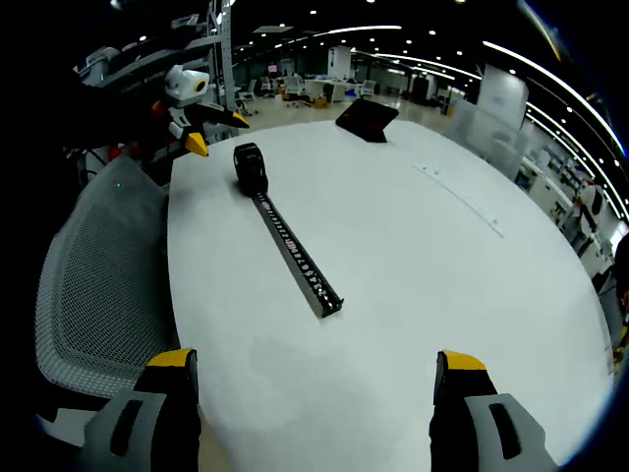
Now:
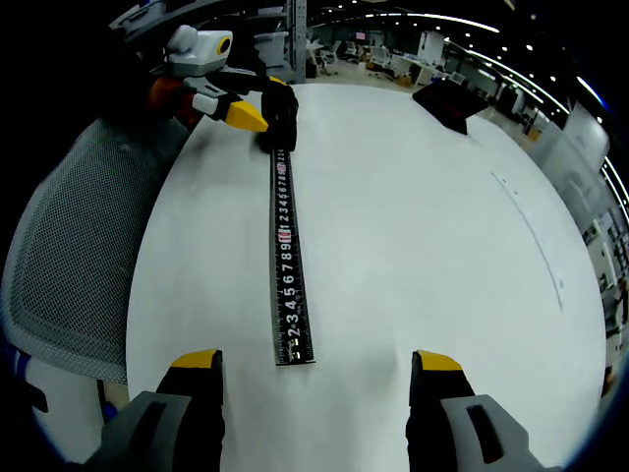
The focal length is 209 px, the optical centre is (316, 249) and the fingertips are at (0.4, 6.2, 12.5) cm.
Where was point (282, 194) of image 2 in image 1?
[276, 221]
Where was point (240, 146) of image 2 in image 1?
[220, 188]
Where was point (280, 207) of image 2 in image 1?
[279, 229]
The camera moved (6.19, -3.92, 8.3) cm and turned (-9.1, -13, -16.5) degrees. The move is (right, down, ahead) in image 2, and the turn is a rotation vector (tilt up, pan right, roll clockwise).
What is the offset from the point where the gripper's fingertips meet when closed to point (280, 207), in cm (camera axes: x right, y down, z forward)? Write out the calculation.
Match in image 1: (279, 229)
Lens distortion: small
Corrected for the turn = (279, 229) rotated by (9.1, 13, 16.5) degrees = (338, 192)
Parallax in x = 338 − 280 = 58 px
Pixels from centre = 338 − 316 = 22 px
Depth = (focal length × move right − pixels from centre × move ahead) / parallax = (209 × 6.19 − 22 × 8.3) / 58 = (1293.71 − 182.6) / 58 = 1111.11 / 58 = 19.2 cm
Right of the camera = (x − centre x) × depth / focal length = (280 − 316) × 19.2 / 209 = -3.3 cm
Down from the camera = (y − centre y) × depth / focal length = (207 − 249) × 19.2 / 209 = -3.9 cm
Offset = (right, down, depth) − fingertips = (-3.3, -3.9, 19.2) − (0.4, 6.2, 12.5) = (-3.7, -10.1, 6.7) cm
If I closed now, would that point be between the fingertips? no
